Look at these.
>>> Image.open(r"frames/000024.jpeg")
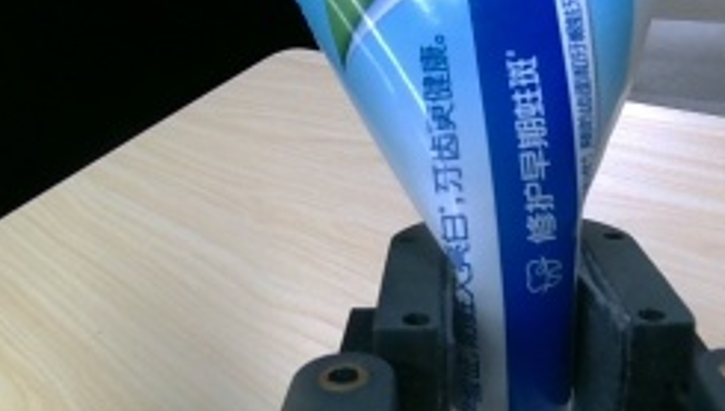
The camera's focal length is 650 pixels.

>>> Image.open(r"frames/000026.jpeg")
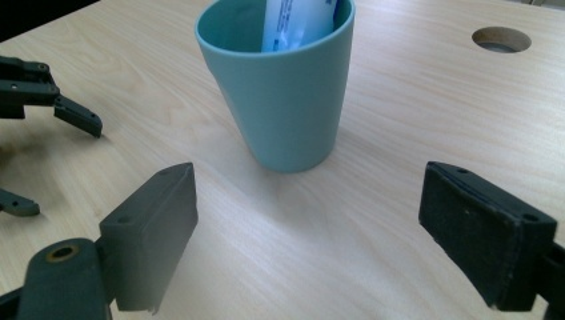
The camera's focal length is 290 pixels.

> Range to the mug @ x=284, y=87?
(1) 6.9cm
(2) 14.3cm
(2)
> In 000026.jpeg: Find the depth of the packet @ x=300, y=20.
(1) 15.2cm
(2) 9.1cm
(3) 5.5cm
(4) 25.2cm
(1)
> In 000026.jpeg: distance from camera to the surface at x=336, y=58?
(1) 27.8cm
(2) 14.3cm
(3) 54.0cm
(2)
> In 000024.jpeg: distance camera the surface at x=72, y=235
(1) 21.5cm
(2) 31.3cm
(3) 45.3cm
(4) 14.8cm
(3)
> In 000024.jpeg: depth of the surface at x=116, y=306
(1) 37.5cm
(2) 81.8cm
(1)
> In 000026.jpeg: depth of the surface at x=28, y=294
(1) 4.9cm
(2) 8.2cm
(1)
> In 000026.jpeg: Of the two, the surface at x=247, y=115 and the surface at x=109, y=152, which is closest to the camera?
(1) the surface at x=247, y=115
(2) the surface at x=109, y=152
(1)
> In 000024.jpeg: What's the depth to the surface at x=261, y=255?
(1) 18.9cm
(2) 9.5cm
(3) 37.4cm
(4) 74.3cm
(3)
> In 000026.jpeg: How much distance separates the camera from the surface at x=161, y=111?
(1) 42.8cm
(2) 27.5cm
(2)
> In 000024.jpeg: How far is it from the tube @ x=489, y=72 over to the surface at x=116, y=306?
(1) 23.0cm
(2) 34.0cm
(2)
